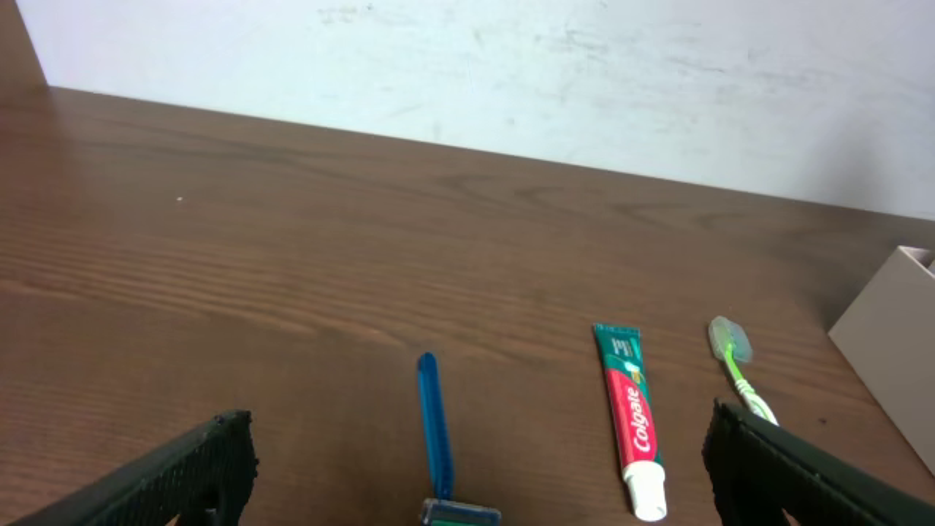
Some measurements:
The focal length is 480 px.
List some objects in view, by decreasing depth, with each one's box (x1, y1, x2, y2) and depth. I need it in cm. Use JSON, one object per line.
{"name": "green toothbrush", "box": [709, 316, 779, 425], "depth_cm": 34.9}
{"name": "white box", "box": [830, 247, 935, 475], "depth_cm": 33.5}
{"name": "red toothpaste tube", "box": [595, 324, 666, 522], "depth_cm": 26.1}

